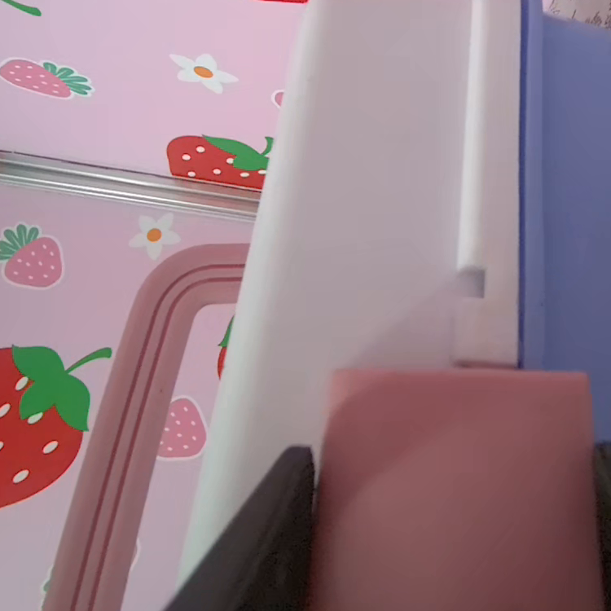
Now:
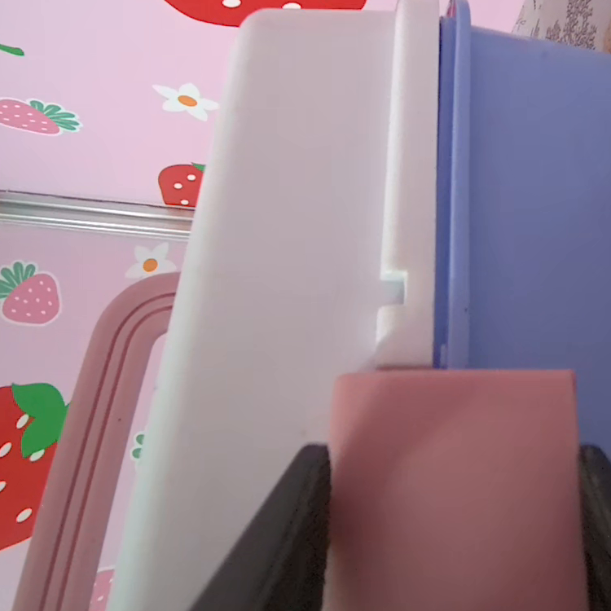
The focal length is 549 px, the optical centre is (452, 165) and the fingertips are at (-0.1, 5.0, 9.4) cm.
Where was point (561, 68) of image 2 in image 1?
out of view
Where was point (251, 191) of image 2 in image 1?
[324, 170]
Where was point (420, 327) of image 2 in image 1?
[503, 323]
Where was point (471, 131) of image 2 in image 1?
[541, 120]
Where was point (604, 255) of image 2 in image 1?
out of view
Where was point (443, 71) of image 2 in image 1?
[523, 57]
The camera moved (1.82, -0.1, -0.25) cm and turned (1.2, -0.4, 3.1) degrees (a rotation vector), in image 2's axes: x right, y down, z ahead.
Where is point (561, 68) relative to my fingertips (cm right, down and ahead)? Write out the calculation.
In image 1: out of view, so can't triangulate
Depth ≈ 16.0 cm
Right of the camera = (x − centre x) × depth / focal length = (561 − 452) × 16.0 / 549 = 3.2 cm
Down from the camera = (y − centre y) × depth / focal length = (68 − 165) × 16.0 / 549 = -2.8 cm
From the fingertips = (right, down, depth) − fingertips = (3.2, -2.8, 16.0) − (-0.1, 5.0, 9.4) = (3.3, -7.8, 6.6) cm
Would the fingertips close on that exact spot? no
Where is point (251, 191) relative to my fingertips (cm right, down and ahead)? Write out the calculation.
In image 1: (324, 170)
Lens distortion: small
Without the rotation = (324, 170) rotated by (-1.2, 0.4, -3.1) degrees = (329, 188)
Parallax in x = 329 − 251 = 78 px
Pixels from centre = 329 − 452 = -123 px
Depth = (focal length × move right − pixels from centre × move ahead) / parallax = (549 × 1.82 − (-123) × (-0.25)) / 78 = (999.18 − 30.75) / 78 = 968.43 / 78 = 12.4 cm
Right of the camera = (x − centre x) × depth / focal length = (251 − 452) × 12.4 / 549 = -4.5 cm
Down from the camera = (y − centre y) × depth / focal length = (191 − 165) × 12.4 / 549 = 0.6 cm
From the fingertips = (right, down, depth) − fingertips = (-4.5, 0.6, 12.4) − (-0.1, 5.0, 9.4) = (-4.4, -4.4, 3.0) cm
Would the fingertips close on that exact spot? no
